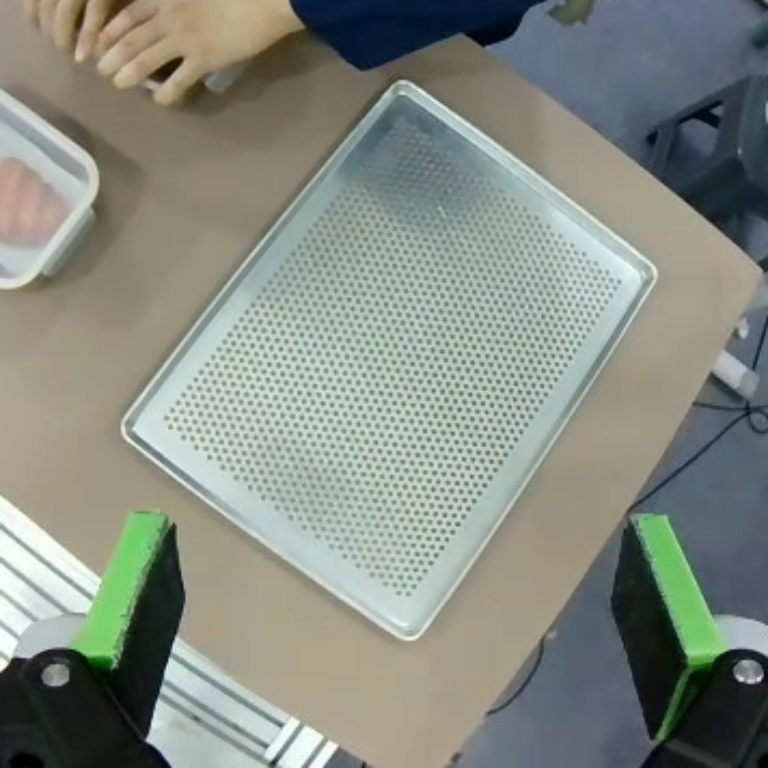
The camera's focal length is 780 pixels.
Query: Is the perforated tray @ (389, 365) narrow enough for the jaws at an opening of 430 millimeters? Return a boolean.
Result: True
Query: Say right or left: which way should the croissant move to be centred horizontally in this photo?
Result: Right
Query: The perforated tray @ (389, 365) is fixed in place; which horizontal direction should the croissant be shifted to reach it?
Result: Right
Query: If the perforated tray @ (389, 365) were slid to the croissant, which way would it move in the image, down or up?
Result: Up
